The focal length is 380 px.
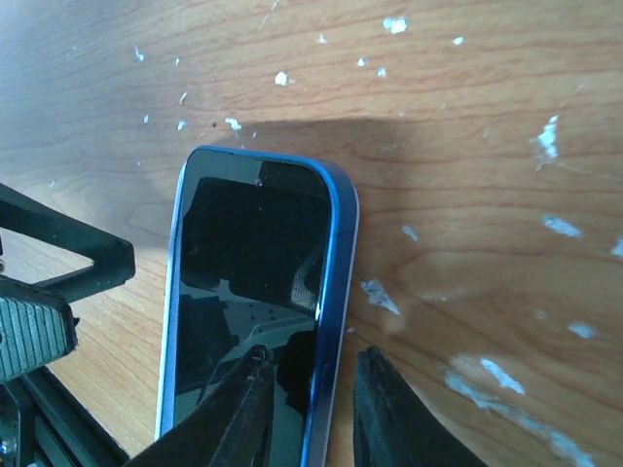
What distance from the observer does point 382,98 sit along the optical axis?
0.333ft

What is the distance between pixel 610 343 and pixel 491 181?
0.130ft

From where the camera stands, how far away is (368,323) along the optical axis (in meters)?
0.107

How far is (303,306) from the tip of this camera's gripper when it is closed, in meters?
0.014

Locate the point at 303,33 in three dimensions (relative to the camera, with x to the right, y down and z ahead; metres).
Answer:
(-0.002, -0.062, 0.117)

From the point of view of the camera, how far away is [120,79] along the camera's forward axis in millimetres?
192

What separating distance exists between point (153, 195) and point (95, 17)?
0.115m

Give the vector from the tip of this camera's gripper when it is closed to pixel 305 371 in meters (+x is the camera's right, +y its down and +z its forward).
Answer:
(-0.003, 0.004, 0.004)

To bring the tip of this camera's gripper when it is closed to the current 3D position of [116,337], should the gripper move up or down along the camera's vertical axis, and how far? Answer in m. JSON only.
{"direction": "down", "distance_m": 0.024}

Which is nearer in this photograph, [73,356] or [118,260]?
[118,260]

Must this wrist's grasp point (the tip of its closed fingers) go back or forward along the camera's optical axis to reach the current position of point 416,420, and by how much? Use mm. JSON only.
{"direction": "back", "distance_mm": 36}

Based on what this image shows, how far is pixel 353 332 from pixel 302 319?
0.062 ft

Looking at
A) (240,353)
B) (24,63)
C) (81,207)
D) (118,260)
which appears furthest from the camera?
(24,63)

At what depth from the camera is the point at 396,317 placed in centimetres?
10.1

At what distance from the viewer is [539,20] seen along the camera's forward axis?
0.078 meters

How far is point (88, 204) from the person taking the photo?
0.220m

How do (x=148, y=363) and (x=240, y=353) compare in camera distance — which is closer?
(x=240, y=353)

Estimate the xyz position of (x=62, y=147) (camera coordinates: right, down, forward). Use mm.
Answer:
(-160, -54, 242)

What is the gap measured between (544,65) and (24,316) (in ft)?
0.437

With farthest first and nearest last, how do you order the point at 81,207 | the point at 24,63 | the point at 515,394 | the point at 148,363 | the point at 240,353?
1. the point at 24,63
2. the point at 81,207
3. the point at 148,363
4. the point at 240,353
5. the point at 515,394

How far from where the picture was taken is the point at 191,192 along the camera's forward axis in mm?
126

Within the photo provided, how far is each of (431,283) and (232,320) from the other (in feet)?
0.199

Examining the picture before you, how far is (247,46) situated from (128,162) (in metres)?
0.094

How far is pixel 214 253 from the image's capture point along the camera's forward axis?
0.120 meters

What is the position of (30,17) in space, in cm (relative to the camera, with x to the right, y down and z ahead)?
(-20.1, -15.4, 27.0)

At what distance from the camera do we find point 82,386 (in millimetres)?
236

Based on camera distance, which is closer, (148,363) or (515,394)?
(515,394)
